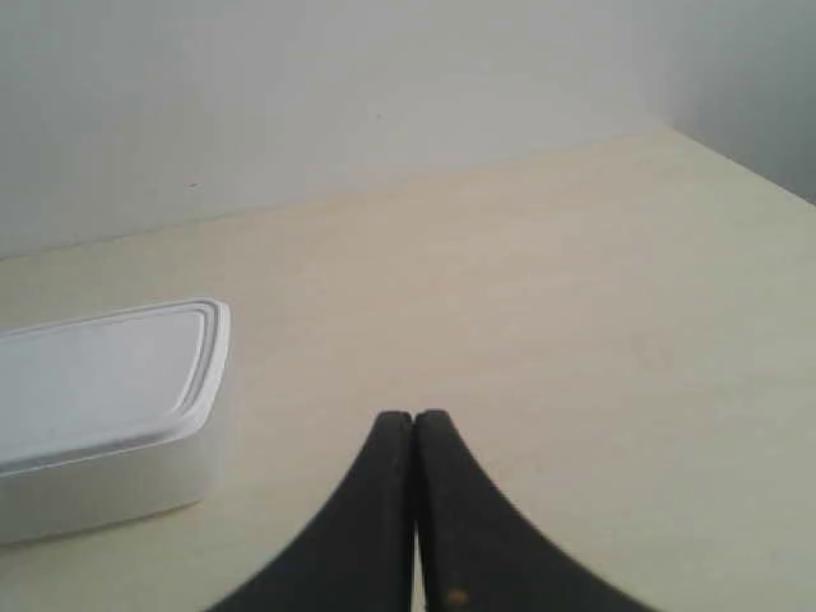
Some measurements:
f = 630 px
**Is the white container at pixel (x=102, y=394) positioned less than 60 cm from the arm's fingertips?**
yes

